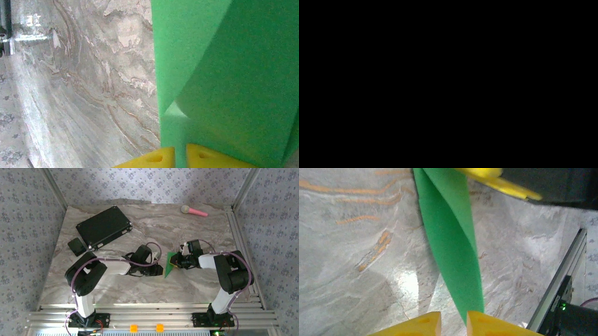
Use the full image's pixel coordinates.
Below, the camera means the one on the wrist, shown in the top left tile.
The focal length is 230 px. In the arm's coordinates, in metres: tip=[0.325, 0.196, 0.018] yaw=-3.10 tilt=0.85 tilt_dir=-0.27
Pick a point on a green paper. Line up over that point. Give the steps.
Green paper: pixel (253, 65)
Going straight down, the gripper lands at: (190, 151)
Error right in the picture: about 0.029 m
Error up in the picture: about 0.041 m
Picture right, in the arm's axes = (cos(yaw), sin(yaw)) = (cos(-3.10), sin(-3.10)) = (-0.999, -0.042)
Picture up, in the arm's axes = (-sin(yaw), cos(yaw)) = (0.042, -0.999)
Move = error right * picture right + error up * picture up = 0.029 * (-0.999, -0.042) + 0.041 * (0.042, -0.999) = (-0.027, -0.042) m
New position = tip + move = (0.325, 0.196) + (-0.027, -0.042) = (0.298, 0.154) m
Length of the move = sqrt((-0.027)^2 + (-0.042)^2) = 0.050 m
Lined up before moving (within 0.02 m)? 0.050 >= 0.02, so no
